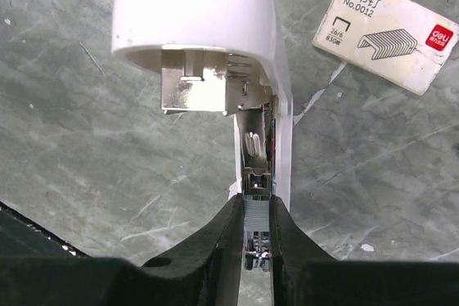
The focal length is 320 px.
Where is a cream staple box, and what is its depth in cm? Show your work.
Pixel: (373, 28)
Edge pixels: (330, 6), (443, 63)
Size in the image = sqrt((443 - 330)^2 + (63 - 6)^2) = 127 px
Actual size ≈ 5.3 cm
Distance = focal length * actual size / size in the image = 320 * 5.3 / 127 = 13.4 cm
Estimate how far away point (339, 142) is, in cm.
17.1
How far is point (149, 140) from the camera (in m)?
0.18
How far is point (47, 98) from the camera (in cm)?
18.0
